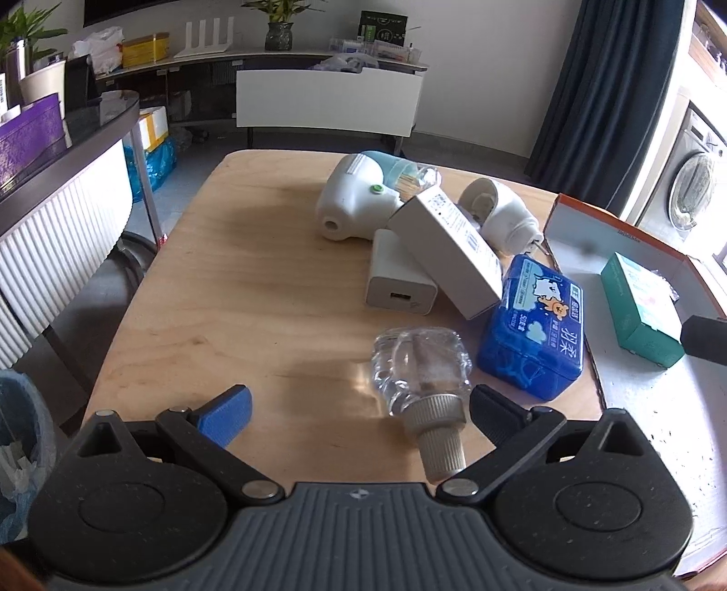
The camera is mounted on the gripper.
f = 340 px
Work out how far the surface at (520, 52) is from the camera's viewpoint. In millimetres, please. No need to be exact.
1050 millimetres
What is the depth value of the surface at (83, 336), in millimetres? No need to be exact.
530 millimetres
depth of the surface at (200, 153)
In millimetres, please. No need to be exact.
1158 millimetres
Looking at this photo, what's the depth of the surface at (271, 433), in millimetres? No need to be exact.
140 millimetres
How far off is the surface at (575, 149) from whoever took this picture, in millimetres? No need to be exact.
1042 millimetres
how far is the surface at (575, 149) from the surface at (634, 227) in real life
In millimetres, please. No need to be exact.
1105 millimetres
